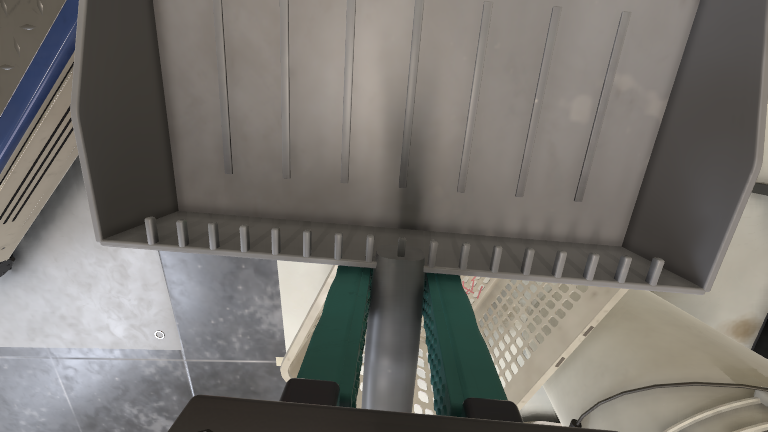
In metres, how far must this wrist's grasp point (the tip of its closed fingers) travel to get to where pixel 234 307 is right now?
0.58

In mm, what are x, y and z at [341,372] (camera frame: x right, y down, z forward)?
(-11, 39, 76)

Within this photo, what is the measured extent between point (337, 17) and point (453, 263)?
0.12m

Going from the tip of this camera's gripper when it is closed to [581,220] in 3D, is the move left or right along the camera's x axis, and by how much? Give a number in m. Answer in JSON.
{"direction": "right", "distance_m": 0.096}

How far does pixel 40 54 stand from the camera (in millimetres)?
339

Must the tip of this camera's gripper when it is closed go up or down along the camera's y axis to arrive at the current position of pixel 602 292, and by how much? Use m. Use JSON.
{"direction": "down", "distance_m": 0.086}

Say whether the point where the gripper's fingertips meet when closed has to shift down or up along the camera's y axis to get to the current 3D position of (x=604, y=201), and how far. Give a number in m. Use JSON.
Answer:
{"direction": "up", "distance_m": 0.025}

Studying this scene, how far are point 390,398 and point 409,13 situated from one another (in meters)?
0.17

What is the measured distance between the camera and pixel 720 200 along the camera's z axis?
0.12 meters

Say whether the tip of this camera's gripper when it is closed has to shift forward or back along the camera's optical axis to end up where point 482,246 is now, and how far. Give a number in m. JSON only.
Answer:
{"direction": "back", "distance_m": 0.021}

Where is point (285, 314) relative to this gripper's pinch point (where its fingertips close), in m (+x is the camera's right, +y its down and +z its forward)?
(-0.210, 0.185, 0.457)

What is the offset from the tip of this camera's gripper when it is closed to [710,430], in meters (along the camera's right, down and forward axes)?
(0.313, 0.193, 0.130)

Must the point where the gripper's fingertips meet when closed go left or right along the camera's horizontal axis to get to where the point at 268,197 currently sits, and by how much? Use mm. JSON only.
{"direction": "left", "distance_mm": 68}

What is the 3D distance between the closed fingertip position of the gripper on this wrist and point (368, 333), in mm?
53

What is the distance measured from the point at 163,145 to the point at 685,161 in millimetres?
240

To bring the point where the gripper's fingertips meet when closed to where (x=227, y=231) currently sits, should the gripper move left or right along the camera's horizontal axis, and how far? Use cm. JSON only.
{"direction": "left", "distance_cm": 7.9}

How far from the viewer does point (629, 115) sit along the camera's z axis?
0.471 ft

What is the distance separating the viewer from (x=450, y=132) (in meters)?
0.15

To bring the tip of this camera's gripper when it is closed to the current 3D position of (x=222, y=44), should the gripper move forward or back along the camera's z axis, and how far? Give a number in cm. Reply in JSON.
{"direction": "back", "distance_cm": 2.7}

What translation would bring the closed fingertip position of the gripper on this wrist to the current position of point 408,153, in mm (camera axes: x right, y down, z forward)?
(5, -49, -17)
